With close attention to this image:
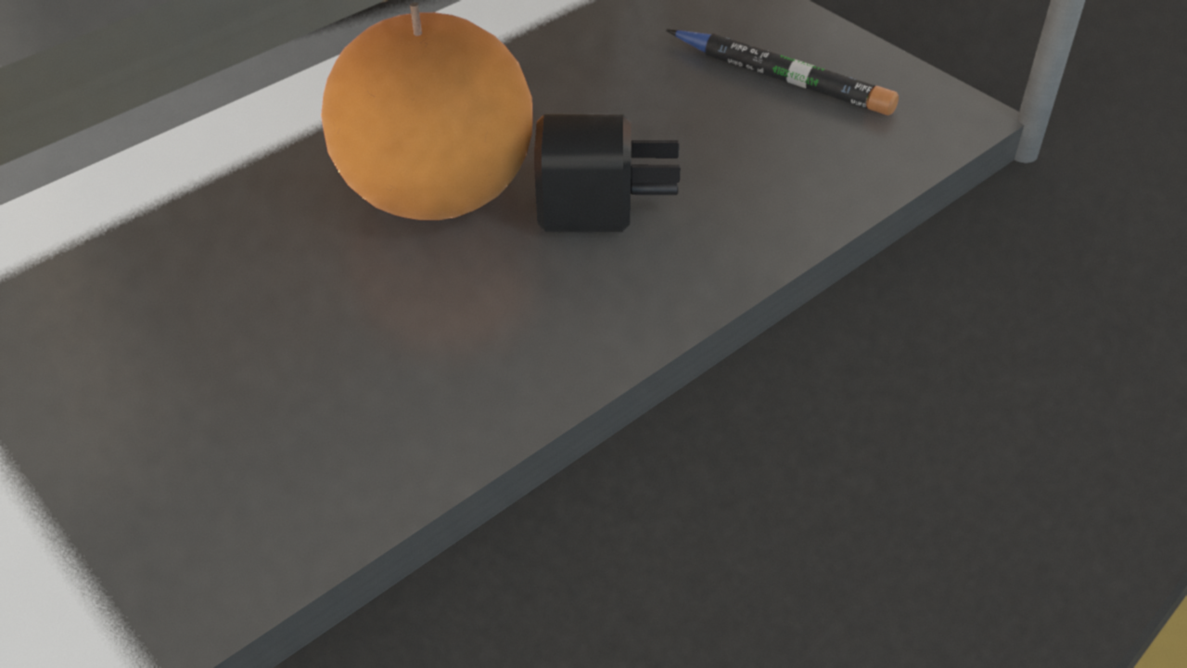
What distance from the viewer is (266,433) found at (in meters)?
0.36

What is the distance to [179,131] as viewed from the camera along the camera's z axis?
46.1 centimetres

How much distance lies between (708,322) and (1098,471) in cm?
12.2

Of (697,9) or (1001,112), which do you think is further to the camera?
(697,9)

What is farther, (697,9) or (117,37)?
(697,9)

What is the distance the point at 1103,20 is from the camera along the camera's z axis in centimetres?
53.5

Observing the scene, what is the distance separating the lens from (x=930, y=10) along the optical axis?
21.33 inches

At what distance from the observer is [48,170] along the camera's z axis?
47.1 cm

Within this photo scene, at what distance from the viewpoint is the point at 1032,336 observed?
1.334ft

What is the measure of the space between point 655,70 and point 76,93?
310mm

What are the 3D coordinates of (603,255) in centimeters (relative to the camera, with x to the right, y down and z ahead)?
(0.3, -2.6, 41.2)

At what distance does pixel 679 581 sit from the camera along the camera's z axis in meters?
0.34

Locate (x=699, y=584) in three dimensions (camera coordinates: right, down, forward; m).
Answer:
(0.029, 0.068, 0.343)

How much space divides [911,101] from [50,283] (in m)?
0.31

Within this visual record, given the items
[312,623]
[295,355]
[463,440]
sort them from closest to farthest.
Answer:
[312,623] < [463,440] < [295,355]

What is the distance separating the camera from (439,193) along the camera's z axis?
0.39m

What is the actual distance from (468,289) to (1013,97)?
0.24m
